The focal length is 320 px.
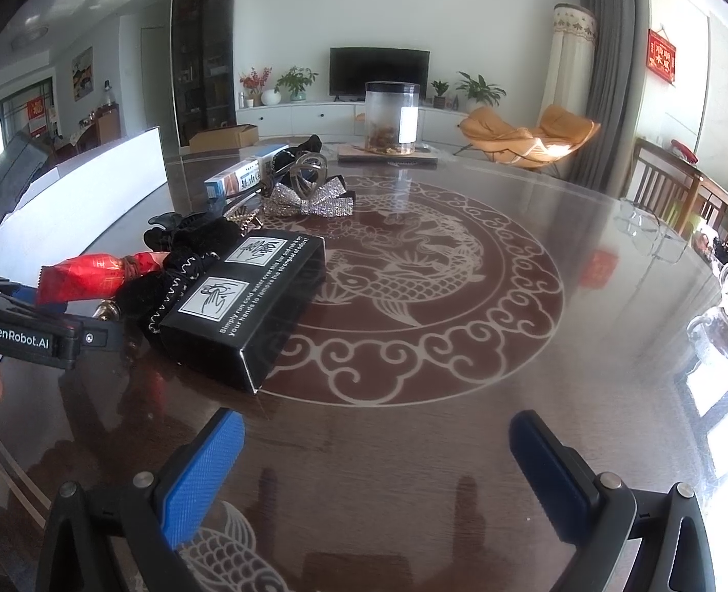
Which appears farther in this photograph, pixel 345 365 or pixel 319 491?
pixel 345 365

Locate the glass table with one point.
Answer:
(471, 368)

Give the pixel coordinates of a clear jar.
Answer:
(392, 116)

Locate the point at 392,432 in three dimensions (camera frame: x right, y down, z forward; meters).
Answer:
(0.013, 0.063, 0.136)

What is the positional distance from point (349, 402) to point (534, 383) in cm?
10.5

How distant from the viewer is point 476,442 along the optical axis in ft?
0.430

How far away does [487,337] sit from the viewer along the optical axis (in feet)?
0.605

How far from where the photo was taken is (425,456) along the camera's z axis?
4.98 inches

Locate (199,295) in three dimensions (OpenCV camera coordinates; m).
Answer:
(-0.090, -0.002, 0.156)

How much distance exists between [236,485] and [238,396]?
0.048 metres

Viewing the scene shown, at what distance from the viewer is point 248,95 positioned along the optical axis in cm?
260.6

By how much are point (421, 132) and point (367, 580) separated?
2.937 meters

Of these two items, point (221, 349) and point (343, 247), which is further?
point (343, 247)

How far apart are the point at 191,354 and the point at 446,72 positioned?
119.77 inches

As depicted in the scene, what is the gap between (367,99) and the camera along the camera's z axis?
43.1 cm

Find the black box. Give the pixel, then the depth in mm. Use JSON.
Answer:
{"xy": [250, 302], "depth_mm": 152}

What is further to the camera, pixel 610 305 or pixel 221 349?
pixel 610 305

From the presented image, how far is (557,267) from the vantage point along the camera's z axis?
0.833 ft

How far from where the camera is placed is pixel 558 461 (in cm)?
6.5

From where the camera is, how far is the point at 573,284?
236 millimetres
